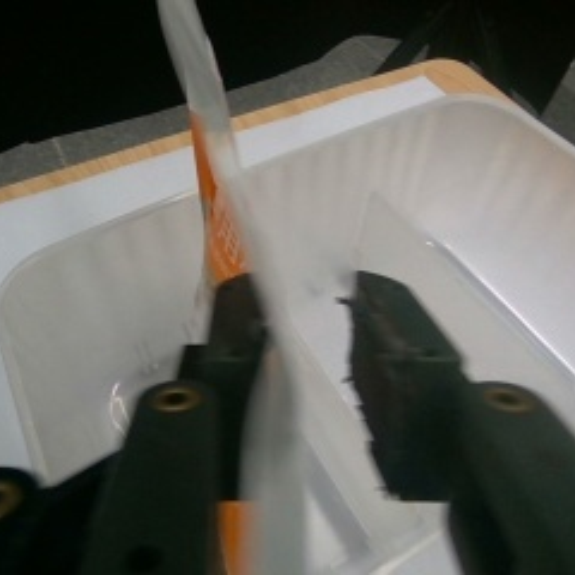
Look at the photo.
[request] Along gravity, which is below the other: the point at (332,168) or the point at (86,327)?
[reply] The point at (86,327).
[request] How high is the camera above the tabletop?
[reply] About 23.3 cm.
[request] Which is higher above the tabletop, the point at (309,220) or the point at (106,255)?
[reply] The point at (106,255).
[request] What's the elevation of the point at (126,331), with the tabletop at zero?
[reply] About 3.3 cm.
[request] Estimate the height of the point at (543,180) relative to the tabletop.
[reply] About 7.3 cm.
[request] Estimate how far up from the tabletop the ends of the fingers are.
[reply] About 13.9 cm.
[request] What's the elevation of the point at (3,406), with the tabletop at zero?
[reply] About 0.0 cm.
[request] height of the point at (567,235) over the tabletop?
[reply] About 5.9 cm.
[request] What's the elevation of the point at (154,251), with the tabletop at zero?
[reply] About 7.0 cm.
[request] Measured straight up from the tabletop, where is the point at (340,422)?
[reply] About 0.0 cm.
